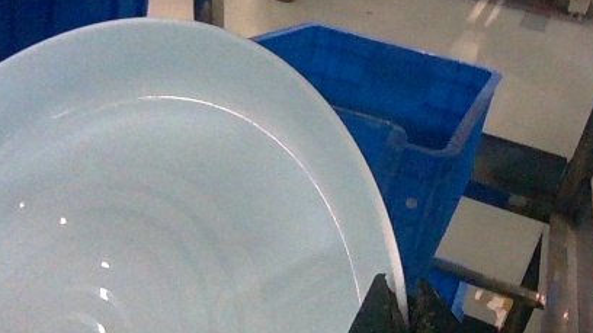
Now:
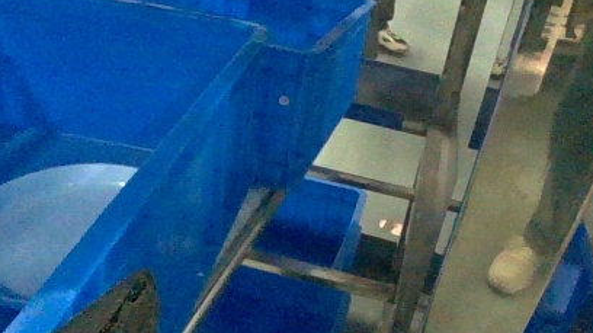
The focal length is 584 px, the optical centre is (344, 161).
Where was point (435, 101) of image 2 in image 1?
[558, 185]
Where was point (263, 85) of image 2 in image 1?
[391, 186]
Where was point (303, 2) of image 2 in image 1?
[421, 69]
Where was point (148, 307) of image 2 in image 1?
on the gripper
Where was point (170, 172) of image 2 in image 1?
out of view
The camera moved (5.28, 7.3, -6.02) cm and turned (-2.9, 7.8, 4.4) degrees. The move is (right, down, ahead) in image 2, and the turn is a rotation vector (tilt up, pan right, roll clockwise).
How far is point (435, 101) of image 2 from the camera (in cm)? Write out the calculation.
Match in image 1: (558, 185)
Lens distortion: small
With the camera's turn undone = (558, 185) rotated by (2.9, -7.8, -4.4) degrees = (472, 142)
Shift in y = 142 - 101 = 41 px
Pixels from centre = 142 - 161 = -19 px
Depth = (focal length * move down - pixels from centre * move ahead) / shift = (584 * 7.3 - (-19) * (-6.02)) / 41 = (4263.2 - 114.38) / 41 = 4148.82 / 41 = 101.2 cm
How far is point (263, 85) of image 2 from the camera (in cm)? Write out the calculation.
Match in image 1: (391, 186)
Lens distortion: small
With the camera's turn undone = (391, 186) rotated by (2.9, -7.8, -4.4) degrees = (312, 156)
Shift in y = 156 - 85 = 71 px
Pixels from centre = 156 - 161 = -5 px
Depth = (focal length * move down - pixels from centre * move ahead) / shift = (584 * 7.3 - (-5) * (-6.02)) / 71 = (4263.2 - 30.1) / 71 = 4233.1 / 71 = 59.6 cm
